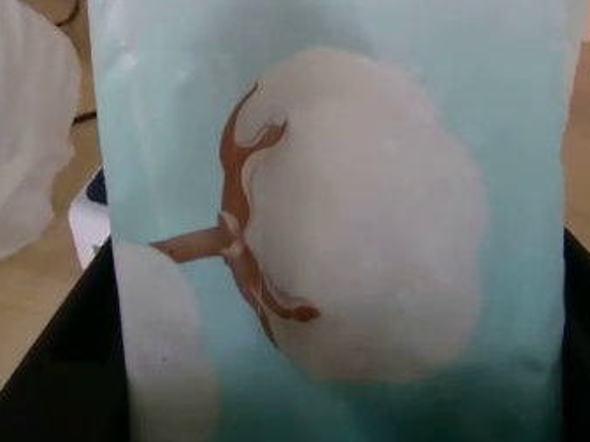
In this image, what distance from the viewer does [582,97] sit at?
0.441m

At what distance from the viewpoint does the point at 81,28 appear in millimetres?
583

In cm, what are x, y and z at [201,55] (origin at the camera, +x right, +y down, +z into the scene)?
(-1.3, -2.3, 8.0)

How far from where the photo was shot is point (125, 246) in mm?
85

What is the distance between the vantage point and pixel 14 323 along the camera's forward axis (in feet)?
1.055

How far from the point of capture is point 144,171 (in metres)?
0.083

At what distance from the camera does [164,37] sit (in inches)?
3.17

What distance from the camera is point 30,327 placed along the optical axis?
320mm

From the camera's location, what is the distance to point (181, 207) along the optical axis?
83 mm

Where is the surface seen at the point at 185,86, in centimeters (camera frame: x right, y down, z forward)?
(-1.6, -1.9, 8.1)

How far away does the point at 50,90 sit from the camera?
373 mm

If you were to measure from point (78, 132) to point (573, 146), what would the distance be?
1.230ft

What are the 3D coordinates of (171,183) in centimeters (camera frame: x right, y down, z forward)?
(-1.8, -0.5, 8.3)
